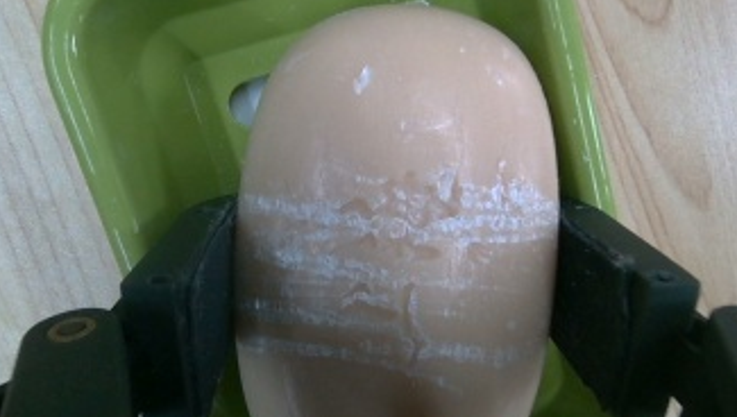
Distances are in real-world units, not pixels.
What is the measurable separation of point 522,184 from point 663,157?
0.080 m

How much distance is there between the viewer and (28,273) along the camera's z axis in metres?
0.118

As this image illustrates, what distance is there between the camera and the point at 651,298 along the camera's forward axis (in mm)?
68

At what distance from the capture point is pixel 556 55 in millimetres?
94

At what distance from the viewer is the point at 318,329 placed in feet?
0.257

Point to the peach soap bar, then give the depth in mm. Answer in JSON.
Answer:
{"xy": [402, 239], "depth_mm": 74}

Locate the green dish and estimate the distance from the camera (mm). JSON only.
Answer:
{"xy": [94, 80], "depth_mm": 83}

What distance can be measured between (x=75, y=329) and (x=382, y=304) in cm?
4.2

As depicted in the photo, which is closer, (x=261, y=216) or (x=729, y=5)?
(x=261, y=216)

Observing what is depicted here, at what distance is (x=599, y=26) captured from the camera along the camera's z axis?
0.128m

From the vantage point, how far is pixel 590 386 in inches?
3.13

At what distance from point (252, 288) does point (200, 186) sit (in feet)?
0.118

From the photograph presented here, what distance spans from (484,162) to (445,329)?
26mm

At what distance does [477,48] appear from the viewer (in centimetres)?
7.8

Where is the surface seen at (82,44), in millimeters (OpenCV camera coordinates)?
(-47, -27, 80)

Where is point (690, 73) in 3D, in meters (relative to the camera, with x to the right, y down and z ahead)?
(0.086, -0.036, 0.132)

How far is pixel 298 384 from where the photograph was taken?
0.082 m

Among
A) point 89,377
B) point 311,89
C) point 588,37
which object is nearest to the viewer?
point 89,377

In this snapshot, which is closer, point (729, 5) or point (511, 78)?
point (511, 78)
